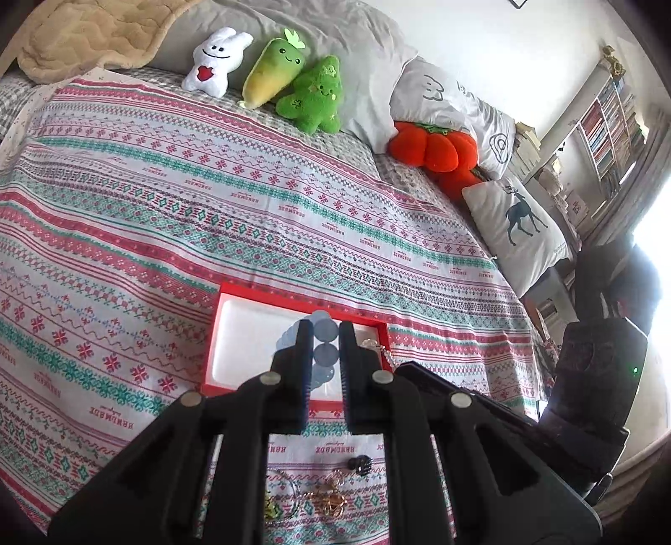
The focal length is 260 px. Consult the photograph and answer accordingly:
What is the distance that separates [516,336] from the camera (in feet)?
1.42

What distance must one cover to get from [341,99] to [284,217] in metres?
0.40

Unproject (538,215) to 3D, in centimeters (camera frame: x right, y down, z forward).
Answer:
(71.9, -16.3, 63.5)

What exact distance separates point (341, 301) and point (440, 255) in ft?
0.91

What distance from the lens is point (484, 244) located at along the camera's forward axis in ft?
2.29

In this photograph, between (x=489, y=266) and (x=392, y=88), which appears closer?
(x=489, y=266)

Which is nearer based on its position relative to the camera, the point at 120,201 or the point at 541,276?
the point at 120,201

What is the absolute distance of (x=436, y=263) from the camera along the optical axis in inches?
18.59

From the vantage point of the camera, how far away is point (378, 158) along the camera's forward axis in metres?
0.76

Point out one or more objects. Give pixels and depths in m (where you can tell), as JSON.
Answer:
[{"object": "bookshelf", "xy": [607, 122]}, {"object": "pale blue bead bracelet", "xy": [326, 356]}, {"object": "red jewelry box", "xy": [218, 335], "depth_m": 0.193}, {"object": "dark bead", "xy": [360, 463], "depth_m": 0.198}]

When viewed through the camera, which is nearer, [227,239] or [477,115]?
[227,239]

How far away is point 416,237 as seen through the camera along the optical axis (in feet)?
1.56

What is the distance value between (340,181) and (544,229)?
0.71 meters

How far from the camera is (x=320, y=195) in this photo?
40.2 cm

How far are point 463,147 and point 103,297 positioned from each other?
928 millimetres

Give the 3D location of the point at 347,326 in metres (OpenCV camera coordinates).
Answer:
(0.010, 0.028, 0.113)

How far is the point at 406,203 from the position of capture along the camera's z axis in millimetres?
503

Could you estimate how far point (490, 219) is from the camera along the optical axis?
0.68 meters
